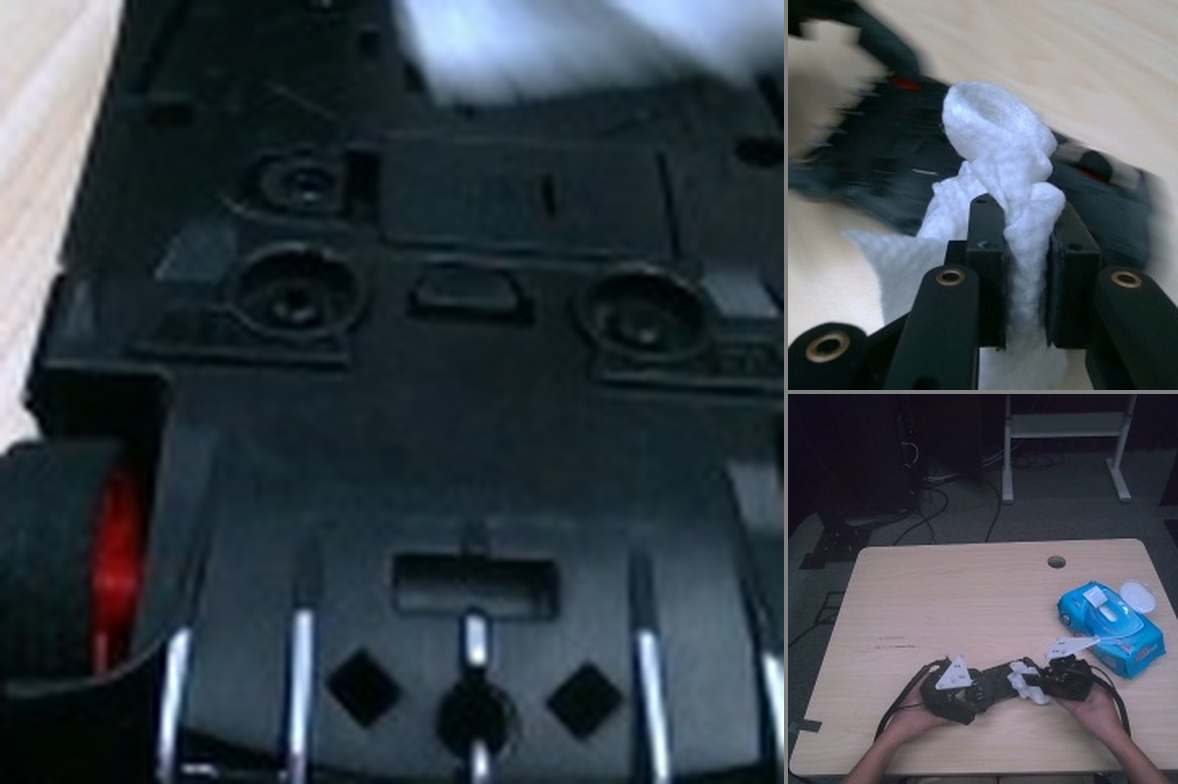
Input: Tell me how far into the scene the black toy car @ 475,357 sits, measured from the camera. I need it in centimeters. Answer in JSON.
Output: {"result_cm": 9.2}
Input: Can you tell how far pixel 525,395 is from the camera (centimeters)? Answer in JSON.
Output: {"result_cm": 8.9}
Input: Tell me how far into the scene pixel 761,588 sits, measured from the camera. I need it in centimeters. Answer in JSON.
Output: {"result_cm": 8.1}
